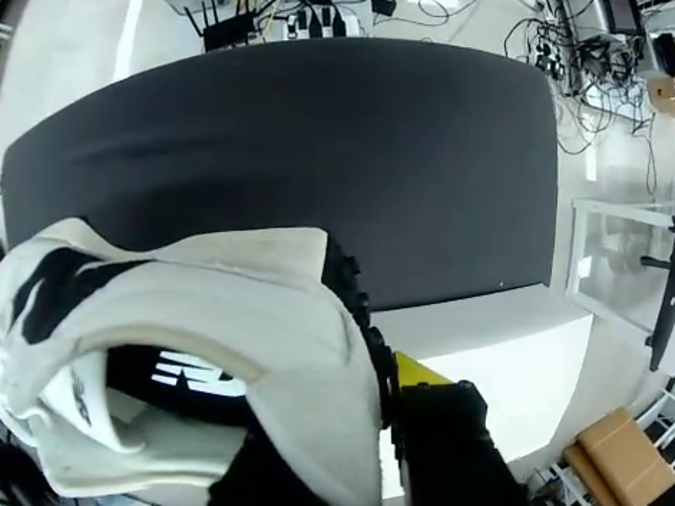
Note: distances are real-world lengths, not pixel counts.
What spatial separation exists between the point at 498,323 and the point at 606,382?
8.472 ft

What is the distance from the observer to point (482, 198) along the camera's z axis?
0.407 metres

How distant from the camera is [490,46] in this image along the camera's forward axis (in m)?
0.996

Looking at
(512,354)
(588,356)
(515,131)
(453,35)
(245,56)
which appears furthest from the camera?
(588,356)

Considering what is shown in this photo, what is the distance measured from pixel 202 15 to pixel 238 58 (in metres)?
0.839

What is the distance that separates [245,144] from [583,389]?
8.618ft

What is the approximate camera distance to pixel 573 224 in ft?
4.014

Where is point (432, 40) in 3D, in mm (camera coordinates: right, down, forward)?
(374, -897, 995)

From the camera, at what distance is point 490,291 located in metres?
0.446

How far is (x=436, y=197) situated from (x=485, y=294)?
186 mm

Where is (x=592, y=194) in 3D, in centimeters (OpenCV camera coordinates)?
(138.1, -31.6, 118.8)

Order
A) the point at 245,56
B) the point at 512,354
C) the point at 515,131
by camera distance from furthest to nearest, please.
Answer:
the point at 515,131
the point at 245,56
the point at 512,354

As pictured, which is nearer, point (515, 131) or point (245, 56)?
point (245, 56)

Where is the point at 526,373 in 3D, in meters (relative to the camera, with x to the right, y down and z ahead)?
(0.249, 0.167, 0.325)

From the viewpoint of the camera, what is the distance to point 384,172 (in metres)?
0.393

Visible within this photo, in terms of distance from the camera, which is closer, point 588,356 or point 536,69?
point 536,69

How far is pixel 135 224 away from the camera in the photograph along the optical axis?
393 mm

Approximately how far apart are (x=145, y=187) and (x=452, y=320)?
0.484 metres

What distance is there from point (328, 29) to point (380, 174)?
819 millimetres

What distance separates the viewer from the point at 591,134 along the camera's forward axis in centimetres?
109.8

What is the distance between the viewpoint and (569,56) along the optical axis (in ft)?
3.166

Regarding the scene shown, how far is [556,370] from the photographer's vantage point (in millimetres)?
331

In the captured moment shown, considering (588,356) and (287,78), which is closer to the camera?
(287,78)
